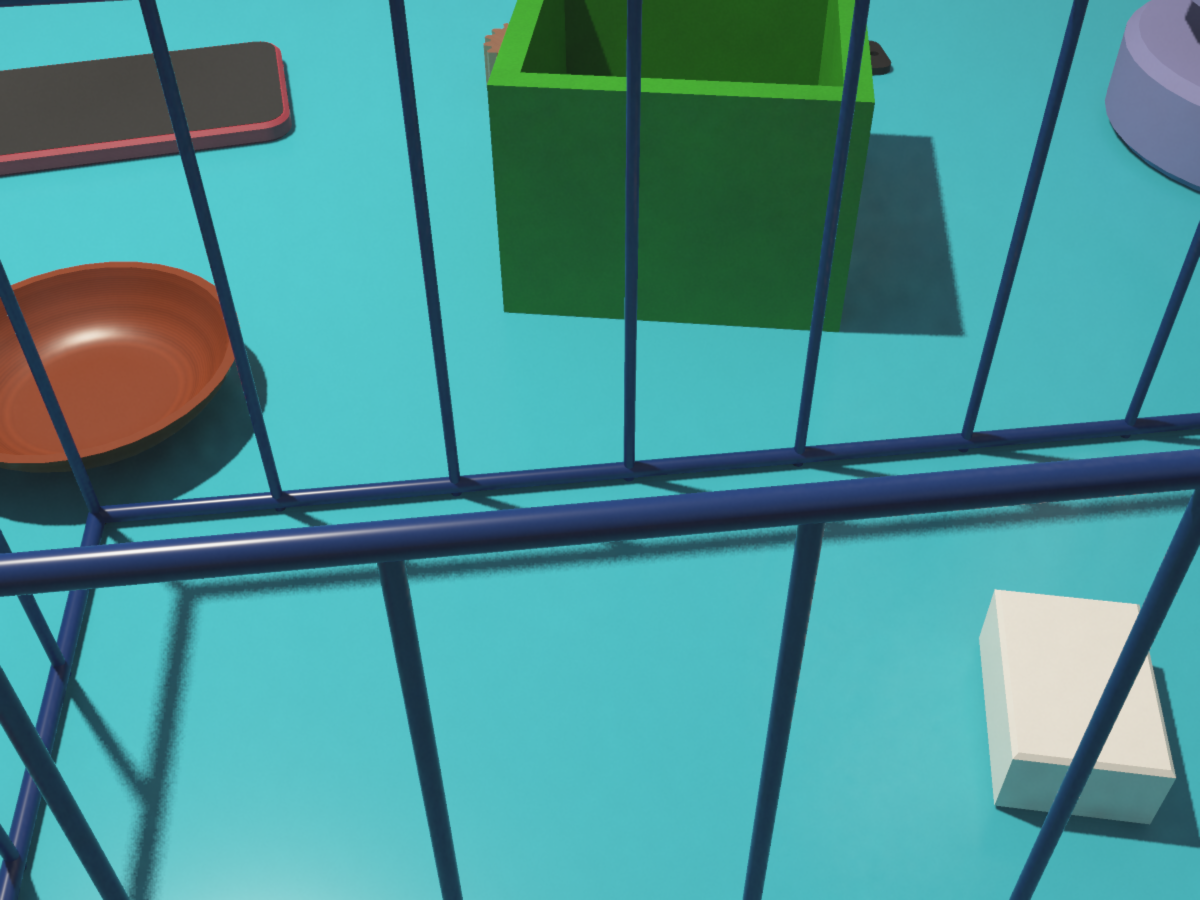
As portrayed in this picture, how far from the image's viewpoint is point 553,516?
135mm

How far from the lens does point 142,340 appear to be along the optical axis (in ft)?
1.25

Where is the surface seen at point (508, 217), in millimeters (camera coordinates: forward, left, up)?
(374, 27, 69)

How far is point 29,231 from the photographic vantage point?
43.3cm

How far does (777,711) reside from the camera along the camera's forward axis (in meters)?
0.17

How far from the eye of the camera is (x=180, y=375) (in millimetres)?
370

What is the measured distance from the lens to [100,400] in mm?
363

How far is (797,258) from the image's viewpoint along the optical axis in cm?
37.3

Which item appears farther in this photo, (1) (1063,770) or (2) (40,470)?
(2) (40,470)

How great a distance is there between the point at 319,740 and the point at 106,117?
0.969ft

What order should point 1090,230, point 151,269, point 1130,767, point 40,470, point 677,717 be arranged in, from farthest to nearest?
point 1090,230, point 151,269, point 40,470, point 677,717, point 1130,767

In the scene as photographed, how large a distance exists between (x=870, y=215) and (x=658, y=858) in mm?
254

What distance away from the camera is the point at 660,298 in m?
0.39

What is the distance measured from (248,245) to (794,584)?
0.32 meters

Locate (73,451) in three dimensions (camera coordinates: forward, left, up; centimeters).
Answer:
(31.4, 13.1, 0.0)

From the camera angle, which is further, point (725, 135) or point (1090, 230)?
point (1090, 230)

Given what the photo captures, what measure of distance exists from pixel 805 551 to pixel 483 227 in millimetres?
310

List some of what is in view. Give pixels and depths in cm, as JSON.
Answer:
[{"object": "bin", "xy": [698, 159], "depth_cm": 35.4}, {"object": "bowl", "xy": [109, 361], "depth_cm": 37.6}]
